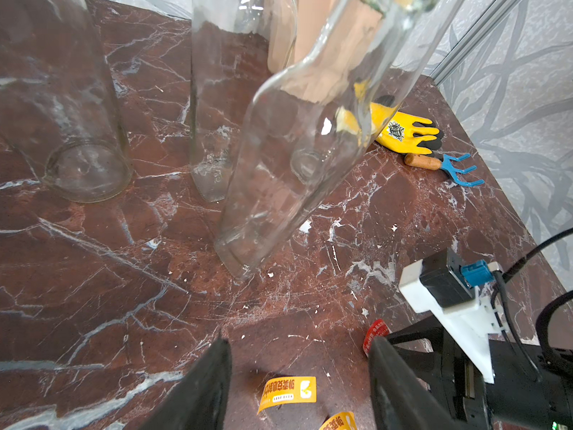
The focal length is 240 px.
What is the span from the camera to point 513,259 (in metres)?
0.459

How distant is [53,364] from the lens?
19.0 centimetres

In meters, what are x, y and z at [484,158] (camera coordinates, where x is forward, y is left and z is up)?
(0.649, -0.560, 0.150)

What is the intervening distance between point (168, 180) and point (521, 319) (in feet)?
1.924

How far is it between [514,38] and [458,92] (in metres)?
0.151

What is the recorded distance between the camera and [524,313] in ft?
1.319

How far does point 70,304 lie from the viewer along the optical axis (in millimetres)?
208

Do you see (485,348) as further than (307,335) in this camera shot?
No

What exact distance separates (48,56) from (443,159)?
0.586 metres

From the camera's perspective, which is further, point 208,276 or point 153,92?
point 153,92

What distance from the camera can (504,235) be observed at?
484 millimetres

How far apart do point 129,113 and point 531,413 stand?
46.2cm

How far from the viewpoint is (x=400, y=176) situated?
437 mm

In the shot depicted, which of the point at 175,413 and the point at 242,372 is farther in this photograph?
the point at 242,372

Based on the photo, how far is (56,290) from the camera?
8.21 inches

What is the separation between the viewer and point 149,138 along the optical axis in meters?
0.293

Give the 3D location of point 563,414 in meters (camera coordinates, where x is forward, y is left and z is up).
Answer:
(0.157, -0.192, -0.129)

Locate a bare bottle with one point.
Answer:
[275, 178]
